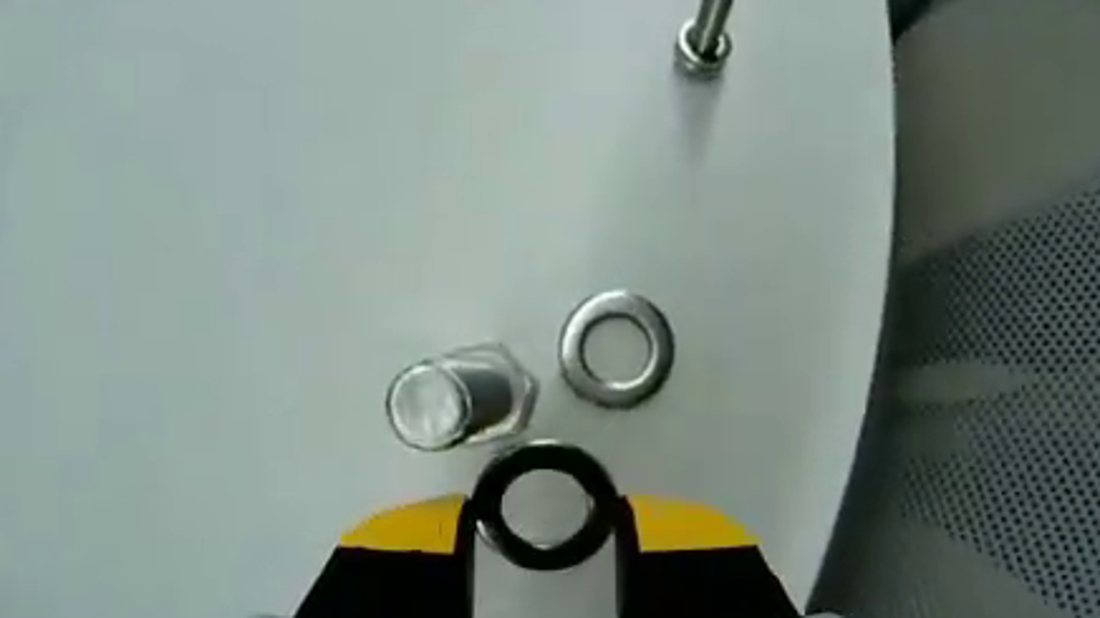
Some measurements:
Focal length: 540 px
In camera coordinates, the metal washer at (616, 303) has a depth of 17cm.
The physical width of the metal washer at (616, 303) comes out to 4cm.
